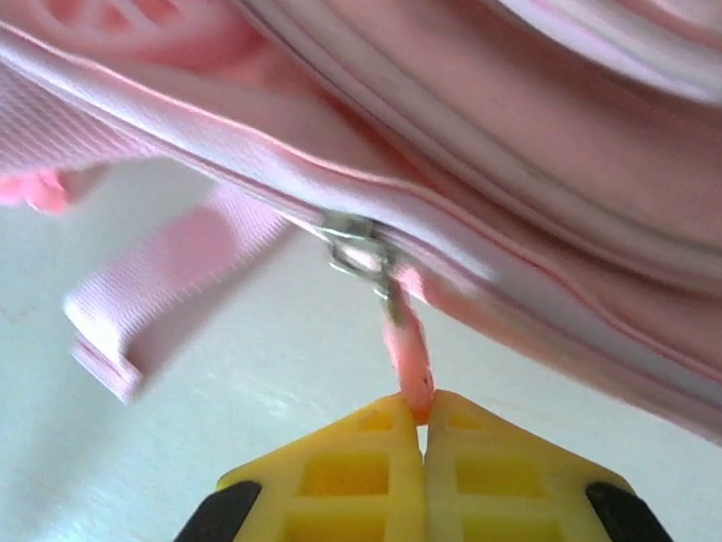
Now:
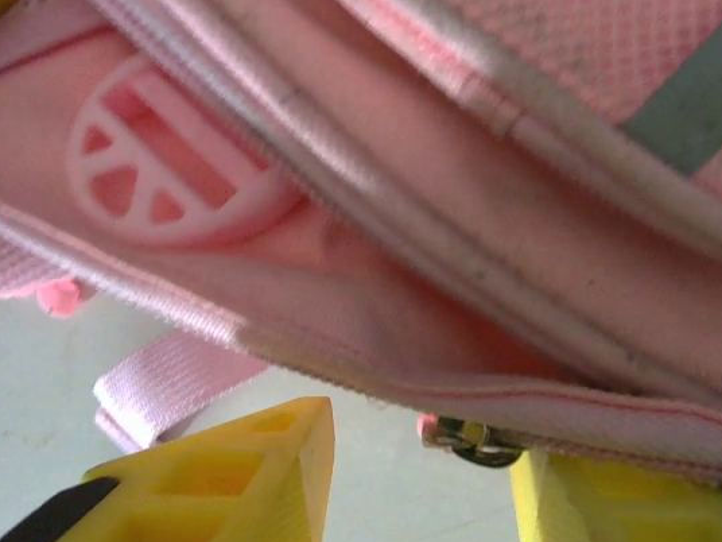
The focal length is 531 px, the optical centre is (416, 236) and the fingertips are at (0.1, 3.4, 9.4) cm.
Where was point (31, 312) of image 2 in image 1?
[22, 214]
